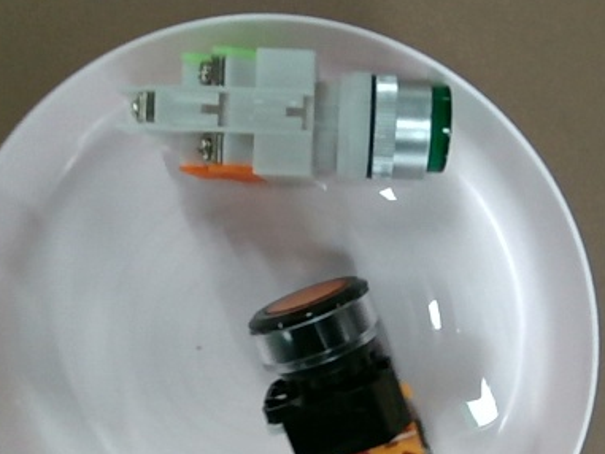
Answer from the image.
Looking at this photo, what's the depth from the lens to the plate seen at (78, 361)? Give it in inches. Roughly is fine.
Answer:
8 in
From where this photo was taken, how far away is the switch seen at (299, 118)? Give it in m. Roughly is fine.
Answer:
0.15 m
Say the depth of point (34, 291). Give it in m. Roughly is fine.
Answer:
0.19 m
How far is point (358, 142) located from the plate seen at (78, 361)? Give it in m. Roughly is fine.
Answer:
0.11 m
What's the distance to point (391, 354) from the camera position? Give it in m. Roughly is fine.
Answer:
0.18 m
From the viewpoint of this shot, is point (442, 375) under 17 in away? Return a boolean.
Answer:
True
